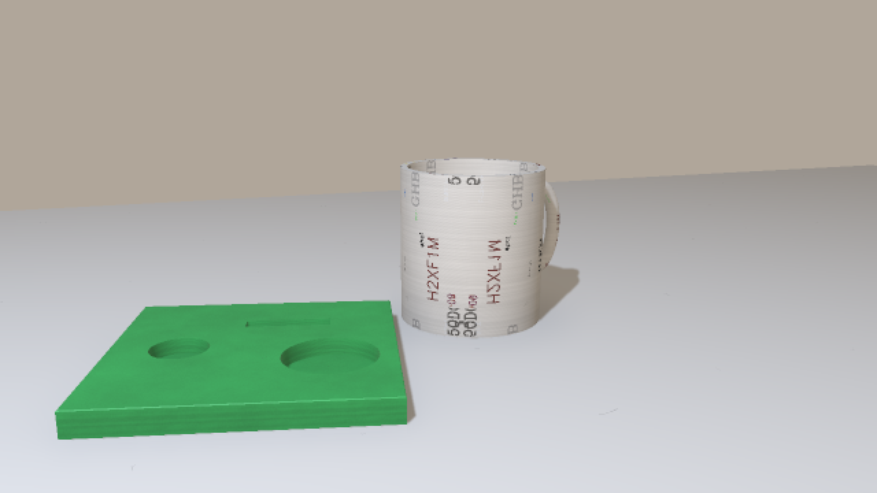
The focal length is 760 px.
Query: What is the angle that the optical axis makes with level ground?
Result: 13 degrees.
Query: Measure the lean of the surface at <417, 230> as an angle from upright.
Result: 0 degrees.
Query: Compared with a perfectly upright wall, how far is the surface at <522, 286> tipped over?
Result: 1 degree.
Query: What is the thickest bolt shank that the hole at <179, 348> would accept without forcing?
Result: 33 mm.
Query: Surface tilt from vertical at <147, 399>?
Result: 90 degrees.
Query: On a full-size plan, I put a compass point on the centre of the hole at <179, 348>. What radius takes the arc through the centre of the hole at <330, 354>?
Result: 87 mm.
